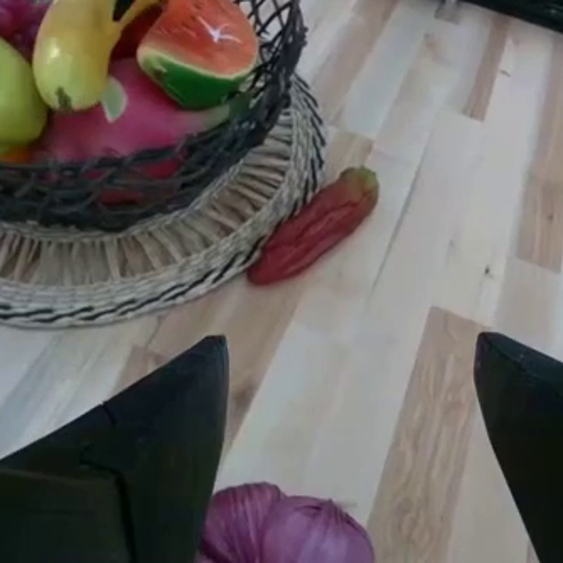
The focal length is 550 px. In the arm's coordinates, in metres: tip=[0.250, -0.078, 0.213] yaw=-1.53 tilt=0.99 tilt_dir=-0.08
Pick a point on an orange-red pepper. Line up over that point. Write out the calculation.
Orange-red pepper: pixel (314, 231)
Where the gripper would land: (261, 524)
Offset right in the picture ≈ 0.034 m
Offset up in the picture ≈ 0.204 m
Picture right, in the arm's axes = (cos(yaw), sin(yaw)) = (cos(-1.53), sin(-1.53)) = (0.041, -0.999)
Picture up, in the arm's axes = (-sin(yaw), cos(yaw)) = (0.999, 0.041)
Move = offset right * picture right + offset up * picture up = 0.034 * (0.041, -0.999) + 0.204 * (0.999, 0.041) = (0.205, -0.026) m
Goal = tip + move = (0.250, -0.078) + (0.205, -0.026) = (0.455, -0.104) m
Length of the move = sqrt(0.205^2 + (-0.026)^2) = 0.207 m
Lined up to begin with (within 0.02 m)? 0.207 >= 0.02, so no
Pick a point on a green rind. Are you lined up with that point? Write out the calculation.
Green rind: pixel (198, 88)
Where the gripper would land: (261, 524)
Offset right in the picture ≈ -0.054 m
Offset up in the picture ≈ 0.240 m
Picture right, in the arm's axes = (cos(yaw), sin(yaw)) = (cos(-1.53), sin(-1.53)) = (0.041, -0.999)
Picture up, in the arm's axes = (-sin(yaw), cos(yaw)) = (0.999, 0.041)
Move = offset right * picture right + offset up * picture up = -0.054 * (0.041, -0.999) + 0.240 * (0.999, 0.041) = (0.238, 0.064) m
Goal = tip + move = (0.250, -0.078) + (0.238, 0.064) = (0.488, -0.014) m
Length of the move = sqrt(0.238^2 + 0.064^2) = 0.246 m
Lined up (within 0.02 m)? 0.246 >= 0.02, so no
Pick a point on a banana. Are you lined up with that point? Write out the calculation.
Banana: pixel (78, 31)
Where the gripper would land: (261, 524)
Offset right in the picture ≈ -0.119 m
Offset up in the picture ≈ 0.229 m
Picture right, in the arm's axes = (cos(yaw), sin(yaw)) = (cos(-1.53), sin(-1.53)) = (0.041, -0.999)
Picture up, in the arm's axes = (-sin(yaw), cos(yaw)) = (0.999, 0.041)
Move = offset right * picture right + offset up * picture up = -0.119 * (0.041, -0.999) + 0.229 * (0.999, 0.041) = (0.224, 0.128) m
Goal = tip + move = (0.250, -0.078) + (0.224, 0.128) = (0.474, 0.050) m
Length of the move = sqrt(0.224^2 + 0.128^2) = 0.258 m
Lined up (within 0.02 m)? 0.258 >= 0.02, so no
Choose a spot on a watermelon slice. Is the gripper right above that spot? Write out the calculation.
Watermelon slice: pixel (198, 51)
Where the gripper would land: (261, 524)
Offset right in the picture ≈ -0.057 m
Offset up in the picture ≈ 0.257 m
Picture right, in the arm's axes = (cos(yaw), sin(yaw)) = (cos(-1.53), sin(-1.53)) = (0.041, -0.999)
Picture up, in the arm's axes = (-sin(yaw), cos(yaw)) = (0.999, 0.041)
Move = offset right * picture right + offset up * picture up = -0.057 * (0.041, -0.999) + 0.257 * (0.999, 0.041) = (0.254, 0.067) m
Goal = tip + move = (0.250, -0.078) + (0.254, 0.067) = (0.504, -0.011) m
Length of the move = sqrt(0.254^2 + 0.067^2) = 0.263 m
Lined up (within 0.02 m)? 0.263 >= 0.02, so no
